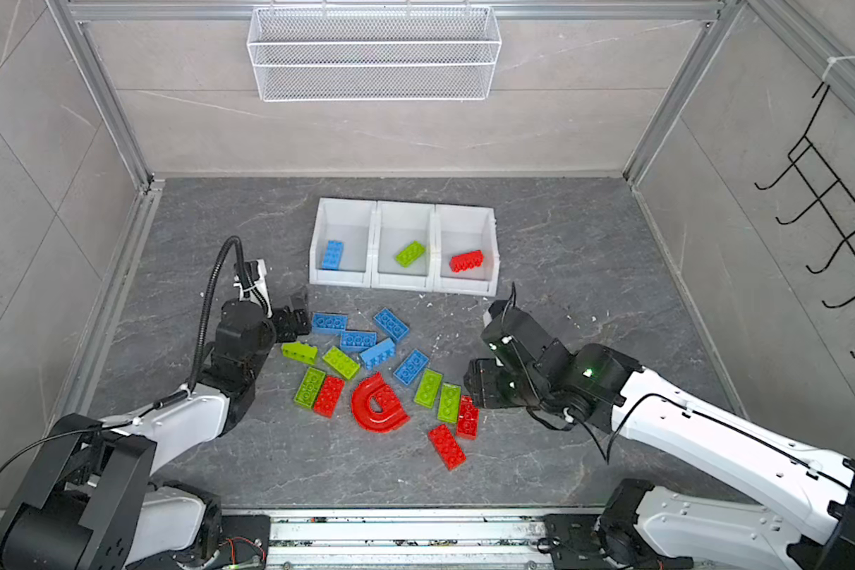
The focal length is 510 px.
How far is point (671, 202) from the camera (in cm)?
114.4
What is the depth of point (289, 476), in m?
0.814
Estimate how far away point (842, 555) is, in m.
0.401
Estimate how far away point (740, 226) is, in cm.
94.2
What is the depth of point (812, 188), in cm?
76.6
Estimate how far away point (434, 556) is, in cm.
74.2
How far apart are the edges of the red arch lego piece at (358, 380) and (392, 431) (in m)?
0.099
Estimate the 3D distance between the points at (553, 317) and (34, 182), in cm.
96.3
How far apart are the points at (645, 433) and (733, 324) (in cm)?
58.9
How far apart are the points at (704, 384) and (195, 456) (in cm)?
88.7
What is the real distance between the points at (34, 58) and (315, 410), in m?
0.766
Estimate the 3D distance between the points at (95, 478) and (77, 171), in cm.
70.4
